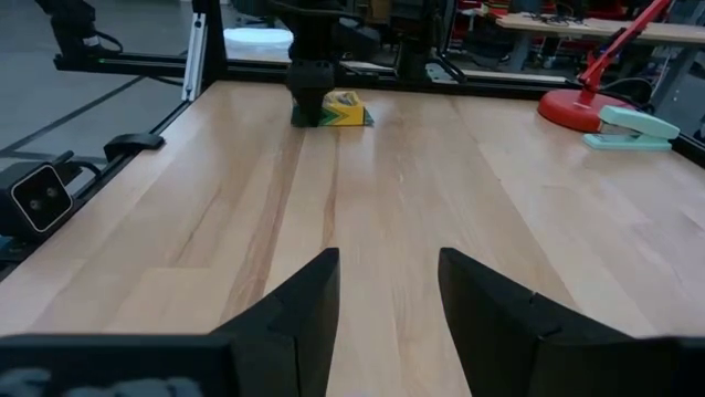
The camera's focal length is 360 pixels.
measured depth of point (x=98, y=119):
239cm
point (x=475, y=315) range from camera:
8cm
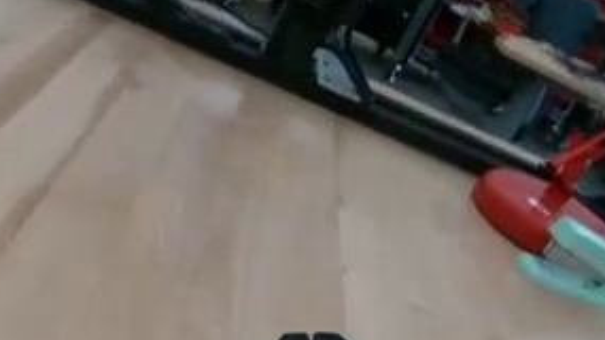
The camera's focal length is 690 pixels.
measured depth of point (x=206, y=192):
46cm
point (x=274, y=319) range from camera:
37cm
